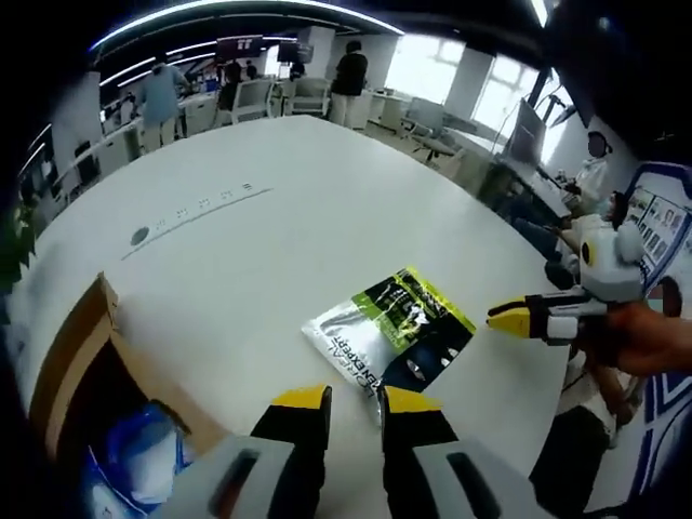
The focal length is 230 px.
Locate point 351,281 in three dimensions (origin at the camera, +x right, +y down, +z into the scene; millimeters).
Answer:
(-5, 0, 258)

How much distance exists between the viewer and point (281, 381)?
0.175 metres

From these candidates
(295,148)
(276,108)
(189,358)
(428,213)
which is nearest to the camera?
(189,358)

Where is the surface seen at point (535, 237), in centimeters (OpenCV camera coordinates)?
(108.1, -26.8, 104.0)

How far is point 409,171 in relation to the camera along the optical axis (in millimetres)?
511

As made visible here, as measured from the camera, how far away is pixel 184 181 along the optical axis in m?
0.337

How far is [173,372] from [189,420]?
0.049 m

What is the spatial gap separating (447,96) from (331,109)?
7.001 ft

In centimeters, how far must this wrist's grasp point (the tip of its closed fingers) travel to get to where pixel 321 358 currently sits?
8.0

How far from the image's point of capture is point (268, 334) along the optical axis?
20.0cm

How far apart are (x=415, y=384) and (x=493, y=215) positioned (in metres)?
0.480

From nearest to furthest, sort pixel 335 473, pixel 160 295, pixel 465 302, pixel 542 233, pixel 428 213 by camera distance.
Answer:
pixel 335 473
pixel 160 295
pixel 465 302
pixel 428 213
pixel 542 233

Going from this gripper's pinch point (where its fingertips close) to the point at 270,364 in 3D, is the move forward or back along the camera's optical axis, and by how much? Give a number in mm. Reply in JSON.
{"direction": "forward", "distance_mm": 58}

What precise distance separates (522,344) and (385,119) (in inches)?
171.06

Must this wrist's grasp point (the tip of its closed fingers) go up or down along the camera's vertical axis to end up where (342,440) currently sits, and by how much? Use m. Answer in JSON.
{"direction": "down", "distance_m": 0.079}

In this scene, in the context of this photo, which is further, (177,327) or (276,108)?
(276,108)

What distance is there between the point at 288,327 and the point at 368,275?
11.2cm

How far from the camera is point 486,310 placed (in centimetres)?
27.0

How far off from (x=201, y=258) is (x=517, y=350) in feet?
1.390

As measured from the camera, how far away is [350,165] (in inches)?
18.14

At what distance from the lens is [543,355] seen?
240 mm

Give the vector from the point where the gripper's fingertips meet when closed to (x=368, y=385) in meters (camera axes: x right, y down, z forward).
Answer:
(0.013, 0.041, 0.063)

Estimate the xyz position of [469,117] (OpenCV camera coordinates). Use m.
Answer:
(1.933, -2.803, 2.766)

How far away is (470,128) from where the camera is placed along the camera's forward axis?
279.2 cm

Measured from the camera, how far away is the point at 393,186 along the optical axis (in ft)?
1.417

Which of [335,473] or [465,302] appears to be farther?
[465,302]

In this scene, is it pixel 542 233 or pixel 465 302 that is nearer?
pixel 465 302
